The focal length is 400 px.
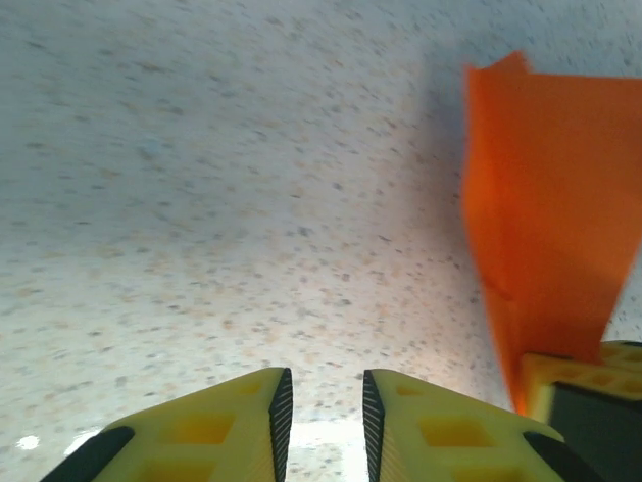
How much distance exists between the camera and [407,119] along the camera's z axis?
192mm

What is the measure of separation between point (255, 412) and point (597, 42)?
271 mm

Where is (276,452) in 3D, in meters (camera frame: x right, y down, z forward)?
(-0.009, 0.041, 0.076)

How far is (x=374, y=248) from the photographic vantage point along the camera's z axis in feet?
0.621

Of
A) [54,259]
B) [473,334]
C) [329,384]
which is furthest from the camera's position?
[473,334]

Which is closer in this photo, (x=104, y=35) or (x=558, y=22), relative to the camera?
(x=104, y=35)

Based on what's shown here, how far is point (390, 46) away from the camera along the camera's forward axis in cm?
18.9

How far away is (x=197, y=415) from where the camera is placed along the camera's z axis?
7.0 centimetres

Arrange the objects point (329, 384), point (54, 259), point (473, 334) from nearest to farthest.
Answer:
point (54, 259) → point (329, 384) → point (473, 334)

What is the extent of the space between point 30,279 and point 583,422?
0.671 feet

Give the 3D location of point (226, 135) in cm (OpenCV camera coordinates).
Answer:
(-4.0, -4.5, 16.9)

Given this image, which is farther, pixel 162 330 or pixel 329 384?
pixel 329 384

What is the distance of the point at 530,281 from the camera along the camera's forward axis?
0.561ft

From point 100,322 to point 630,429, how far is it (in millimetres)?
187

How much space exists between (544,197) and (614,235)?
0.030 meters

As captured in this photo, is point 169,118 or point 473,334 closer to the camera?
point 169,118

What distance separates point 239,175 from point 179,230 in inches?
1.35

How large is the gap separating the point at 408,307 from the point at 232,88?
130mm

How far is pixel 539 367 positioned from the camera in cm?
15.7

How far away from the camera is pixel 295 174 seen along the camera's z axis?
0.178 metres

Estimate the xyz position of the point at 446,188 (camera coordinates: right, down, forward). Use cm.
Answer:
(6.3, -2.6, 19.9)

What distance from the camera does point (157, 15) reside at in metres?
0.160

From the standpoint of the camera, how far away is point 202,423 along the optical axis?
0.071 metres
